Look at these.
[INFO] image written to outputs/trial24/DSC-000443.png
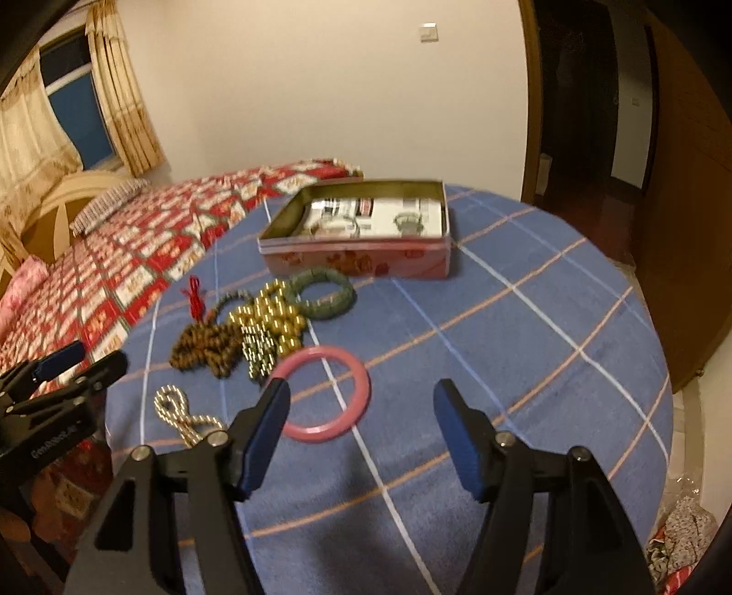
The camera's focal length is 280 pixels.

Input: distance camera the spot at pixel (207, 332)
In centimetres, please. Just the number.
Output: 23.5
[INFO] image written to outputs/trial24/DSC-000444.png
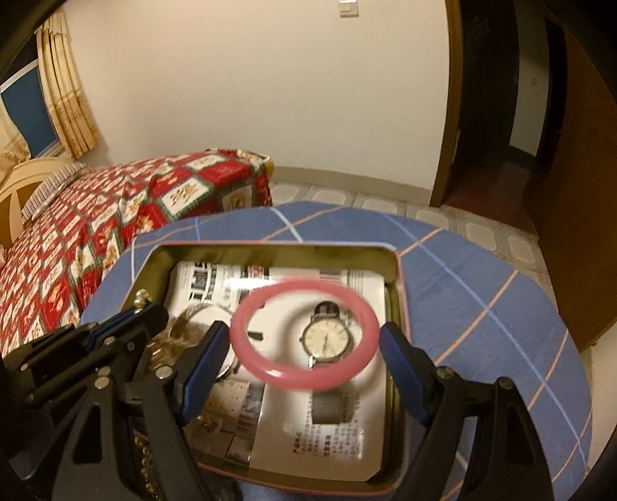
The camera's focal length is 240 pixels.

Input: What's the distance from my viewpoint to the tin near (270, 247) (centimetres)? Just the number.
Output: 17.2
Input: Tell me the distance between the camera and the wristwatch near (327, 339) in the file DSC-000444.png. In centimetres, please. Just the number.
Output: 15.1
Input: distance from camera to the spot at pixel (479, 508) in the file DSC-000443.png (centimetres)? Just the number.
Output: 12.1
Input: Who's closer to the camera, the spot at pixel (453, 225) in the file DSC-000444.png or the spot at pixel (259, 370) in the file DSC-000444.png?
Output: spot at pixel (259, 370) in the file DSC-000444.png
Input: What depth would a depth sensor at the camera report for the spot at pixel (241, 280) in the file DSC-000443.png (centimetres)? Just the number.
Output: 31.7
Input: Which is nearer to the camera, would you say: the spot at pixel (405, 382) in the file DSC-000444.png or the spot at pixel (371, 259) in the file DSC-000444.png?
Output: spot at pixel (405, 382) in the file DSC-000444.png
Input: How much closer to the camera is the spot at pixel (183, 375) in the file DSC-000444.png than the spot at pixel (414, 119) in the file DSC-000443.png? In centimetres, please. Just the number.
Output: 106.6
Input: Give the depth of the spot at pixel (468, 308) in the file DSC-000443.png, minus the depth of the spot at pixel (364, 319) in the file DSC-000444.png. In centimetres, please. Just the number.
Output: 11.1
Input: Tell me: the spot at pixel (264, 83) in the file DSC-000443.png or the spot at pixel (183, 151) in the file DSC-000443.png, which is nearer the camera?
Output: spot at pixel (264, 83) in the file DSC-000443.png
